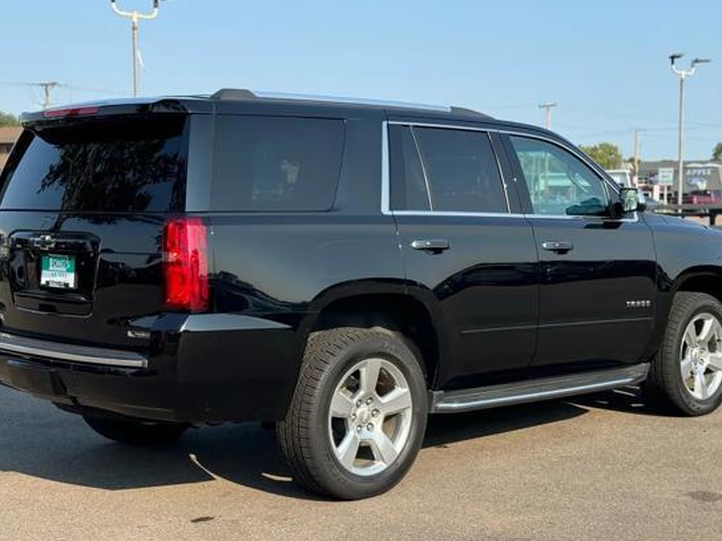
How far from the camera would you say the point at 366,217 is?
16.0 feet

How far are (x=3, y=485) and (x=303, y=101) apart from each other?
2.56 metres

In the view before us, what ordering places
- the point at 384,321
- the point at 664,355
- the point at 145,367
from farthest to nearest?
the point at 664,355 → the point at 384,321 → the point at 145,367

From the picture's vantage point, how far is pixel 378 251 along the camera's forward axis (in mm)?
4821

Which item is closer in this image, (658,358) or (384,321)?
(384,321)

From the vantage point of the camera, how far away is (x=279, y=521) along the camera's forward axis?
4.53 meters

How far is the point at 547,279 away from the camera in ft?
18.4

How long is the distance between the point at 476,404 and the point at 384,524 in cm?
107

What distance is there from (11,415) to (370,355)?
3.17 meters

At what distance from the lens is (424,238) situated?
199 inches

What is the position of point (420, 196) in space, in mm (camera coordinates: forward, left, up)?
(5203, -320, 399)

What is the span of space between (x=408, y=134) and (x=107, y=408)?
2149 mm

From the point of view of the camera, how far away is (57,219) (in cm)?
471

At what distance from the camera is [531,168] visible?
595cm

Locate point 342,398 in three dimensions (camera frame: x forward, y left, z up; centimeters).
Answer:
(478, 9, -63)

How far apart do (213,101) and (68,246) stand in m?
0.97

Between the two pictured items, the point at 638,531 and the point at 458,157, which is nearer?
the point at 638,531

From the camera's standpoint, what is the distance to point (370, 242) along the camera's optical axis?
4.81 metres

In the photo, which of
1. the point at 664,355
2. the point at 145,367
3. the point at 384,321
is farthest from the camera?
the point at 664,355

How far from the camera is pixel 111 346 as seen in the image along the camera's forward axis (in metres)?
4.41

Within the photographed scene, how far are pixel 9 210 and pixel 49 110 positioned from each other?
1.88 ft

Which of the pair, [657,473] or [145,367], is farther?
[657,473]

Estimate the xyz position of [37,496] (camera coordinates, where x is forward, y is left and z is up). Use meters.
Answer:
(4.94, 1.65, -1.15)
